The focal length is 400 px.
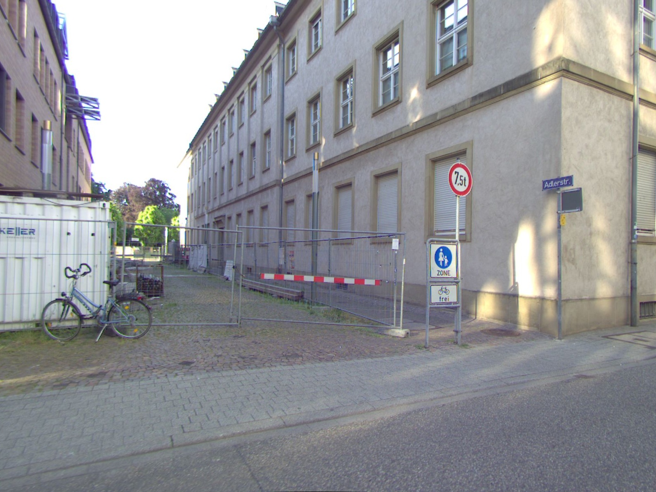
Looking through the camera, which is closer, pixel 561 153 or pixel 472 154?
pixel 561 153

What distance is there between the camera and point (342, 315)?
929 cm

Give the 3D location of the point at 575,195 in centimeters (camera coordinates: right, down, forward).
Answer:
(455, -89, 754)

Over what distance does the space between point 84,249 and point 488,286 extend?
8.54m

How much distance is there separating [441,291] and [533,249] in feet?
8.82

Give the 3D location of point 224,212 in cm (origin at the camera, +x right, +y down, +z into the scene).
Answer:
(-811, -255, 3141)

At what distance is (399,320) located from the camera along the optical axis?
347 inches

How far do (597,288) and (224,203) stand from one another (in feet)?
88.1

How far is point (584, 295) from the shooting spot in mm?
8530

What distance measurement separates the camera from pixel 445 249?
7217mm

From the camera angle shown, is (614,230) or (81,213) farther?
(614,230)

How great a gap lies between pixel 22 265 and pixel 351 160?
420 inches

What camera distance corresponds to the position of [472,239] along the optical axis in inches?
387

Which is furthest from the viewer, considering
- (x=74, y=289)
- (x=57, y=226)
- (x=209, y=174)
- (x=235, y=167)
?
(x=209, y=174)

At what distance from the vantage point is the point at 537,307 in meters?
8.29

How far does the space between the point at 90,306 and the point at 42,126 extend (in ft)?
17.9

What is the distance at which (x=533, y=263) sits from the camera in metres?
8.41

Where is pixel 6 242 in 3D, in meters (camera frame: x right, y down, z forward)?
(-5.58, -0.07, 6.89)

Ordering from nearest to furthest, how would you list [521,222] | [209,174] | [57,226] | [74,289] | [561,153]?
[74,289]
[57,226]
[561,153]
[521,222]
[209,174]

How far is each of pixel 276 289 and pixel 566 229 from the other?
9.19 m

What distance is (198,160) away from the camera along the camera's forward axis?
42093 mm

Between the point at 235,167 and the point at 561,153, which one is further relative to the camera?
the point at 235,167

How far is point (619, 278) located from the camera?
9231 millimetres
